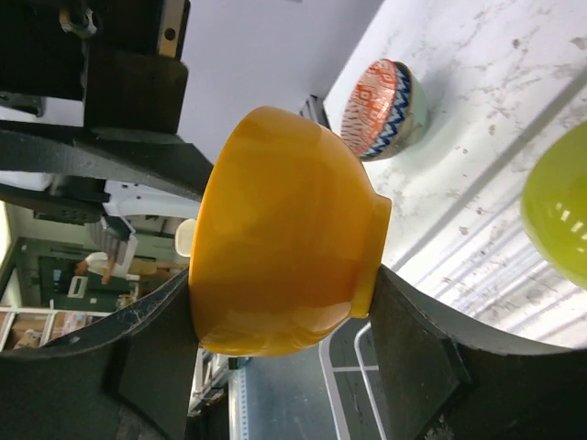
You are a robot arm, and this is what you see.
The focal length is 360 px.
### what is distance of pixel x=515, y=54 to the camera
Use cm.
34.8

### How far does the camera sit from pixel x=162, y=138? Use cm.
19.7

### Checking: how far is pixel x=124, y=128 from my camera right now? Use cm.
19.1

### is pixel x=311, y=376 nearer to camera compared to pixel x=94, y=298
Answer yes or no.
Yes

### Could you estimate how far pixel x=349, y=188 is from the camera? Use cm.
12.6

### Estimate depth: pixel x=385, y=276. Use cm.
12.2

